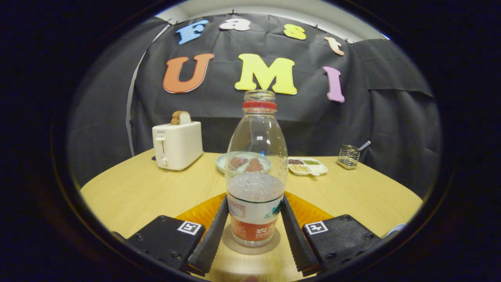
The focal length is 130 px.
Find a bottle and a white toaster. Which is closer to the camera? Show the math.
Bottle: pixel (256, 170), depth ≈ 10.0 cm
White toaster: pixel (176, 138), depth ≈ 34.0 cm
Depths: 10.0 < 34.0
Closer: bottle
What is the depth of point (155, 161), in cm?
40.7
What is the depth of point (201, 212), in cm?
9.2
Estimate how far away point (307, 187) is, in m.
0.319
